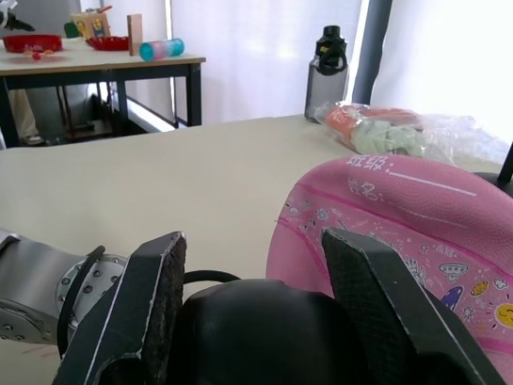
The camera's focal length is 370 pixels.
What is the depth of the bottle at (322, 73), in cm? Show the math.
Actual size ≈ 8.5 cm
Endpoints: (309, 72), (346, 75)
Size in the image = √((346 - 309)² + (75 - 72)²) = 37 px
Depth = focal length · actual size / size in the image = 370 · 8.5 / 37 = 85.0 cm
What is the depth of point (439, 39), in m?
0.845
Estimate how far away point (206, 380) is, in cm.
6.5
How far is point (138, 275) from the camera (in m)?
0.072
